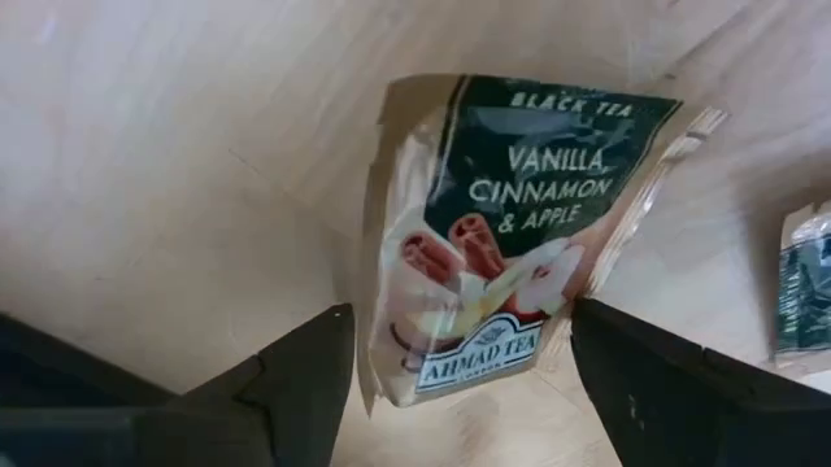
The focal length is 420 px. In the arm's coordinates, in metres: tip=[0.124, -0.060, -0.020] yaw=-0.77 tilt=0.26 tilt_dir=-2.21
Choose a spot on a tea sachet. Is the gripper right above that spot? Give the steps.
Tea sachet: pixel (500, 234)
Going straight down, the gripper lands at: (457, 310)
Error right in the image ≈ 0.005 m
Error up in the image ≈ 0.035 m
Image right, in the arm's axes = (cos(yaw), sin(yaw)) = (cos(-0.77), sin(-0.77)) = (0.718, -0.696)
Image up, in the arm's axes = (-sin(yaw), cos(yaw)) = (0.696, 0.718)
Move = error right * image right + error up * image up = 0.005 * (0.718, -0.696) + 0.035 * (0.696, 0.718) = (0.028, 0.022) m
Target = tip + move = (0.124, -0.060) + (0.028, 0.022) = (0.152, -0.038) m
Distance to move = sqrt(0.028^2 + 0.022^2) = 0.036 m
Lined up (within 0.02 m)? 0.036 >= 0.02, so no
